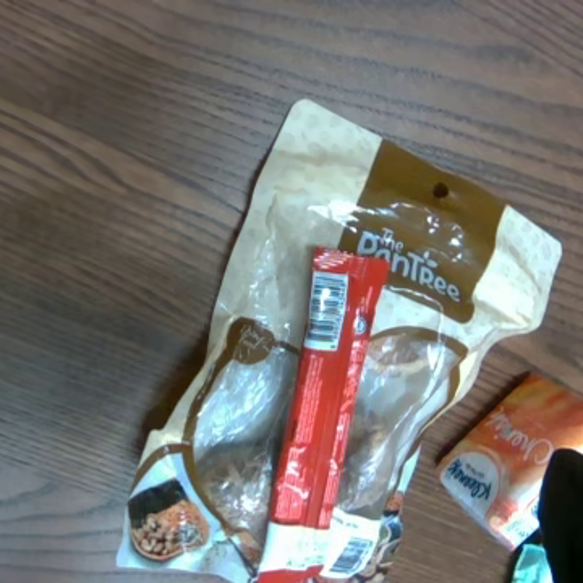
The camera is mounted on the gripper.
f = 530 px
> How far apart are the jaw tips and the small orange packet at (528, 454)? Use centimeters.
20.1 centimeters from the fingertips.
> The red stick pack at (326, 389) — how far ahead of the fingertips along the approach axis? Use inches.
4.5 inches forward.
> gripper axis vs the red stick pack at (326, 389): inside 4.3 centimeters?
No.
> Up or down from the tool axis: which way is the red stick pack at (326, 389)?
Shift down.
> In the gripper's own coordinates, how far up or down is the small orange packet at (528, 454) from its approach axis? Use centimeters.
Move 10.3 centimeters down.
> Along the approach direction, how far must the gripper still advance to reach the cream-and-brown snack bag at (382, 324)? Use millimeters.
133 millimeters in the pointing direction.
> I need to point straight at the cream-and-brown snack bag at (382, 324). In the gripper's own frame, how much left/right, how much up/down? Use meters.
You'd move 0.057 meters right and 0.043 meters down.
